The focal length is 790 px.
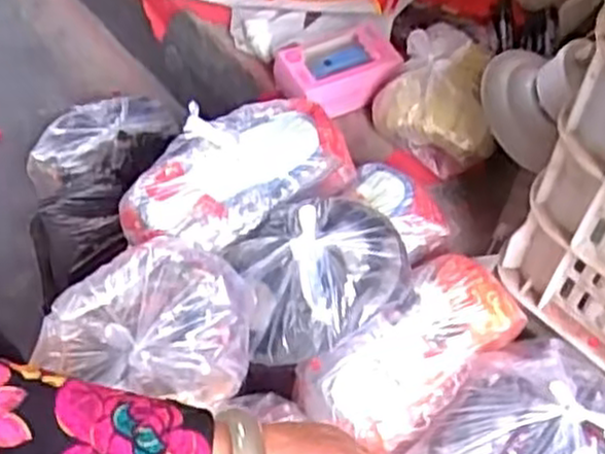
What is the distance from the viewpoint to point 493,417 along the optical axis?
0.569 m

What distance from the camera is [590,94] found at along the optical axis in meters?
0.492

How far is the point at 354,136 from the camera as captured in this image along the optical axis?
2.600 ft

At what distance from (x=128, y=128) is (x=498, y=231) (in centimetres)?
45.4

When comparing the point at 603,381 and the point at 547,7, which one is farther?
the point at 547,7

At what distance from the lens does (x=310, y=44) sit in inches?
31.30

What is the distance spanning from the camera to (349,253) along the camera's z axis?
593 mm

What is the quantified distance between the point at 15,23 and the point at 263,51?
60.2 cm

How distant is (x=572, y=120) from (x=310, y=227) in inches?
7.58

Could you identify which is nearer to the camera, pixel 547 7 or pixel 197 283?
pixel 197 283

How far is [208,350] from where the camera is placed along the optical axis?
53.6 centimetres

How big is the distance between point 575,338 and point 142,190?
1.188 feet

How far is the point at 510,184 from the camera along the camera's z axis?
72.7 cm

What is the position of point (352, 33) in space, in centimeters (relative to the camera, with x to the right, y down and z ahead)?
(4.8, -19.2, 80.4)

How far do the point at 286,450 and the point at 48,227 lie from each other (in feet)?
1.752

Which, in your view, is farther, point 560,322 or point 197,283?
point 560,322

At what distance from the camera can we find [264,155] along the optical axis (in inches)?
25.60

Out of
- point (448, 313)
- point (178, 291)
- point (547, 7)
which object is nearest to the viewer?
point (178, 291)

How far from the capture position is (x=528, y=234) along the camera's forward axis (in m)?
0.626

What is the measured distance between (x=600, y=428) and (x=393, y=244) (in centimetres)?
19.3

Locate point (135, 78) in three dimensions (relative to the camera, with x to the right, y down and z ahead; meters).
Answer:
(-0.225, -0.198, 1.051)

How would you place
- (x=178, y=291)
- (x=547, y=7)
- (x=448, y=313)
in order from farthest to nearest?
(x=547, y=7) > (x=448, y=313) > (x=178, y=291)

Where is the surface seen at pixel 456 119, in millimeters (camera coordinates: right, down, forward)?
(135, -94, 723)
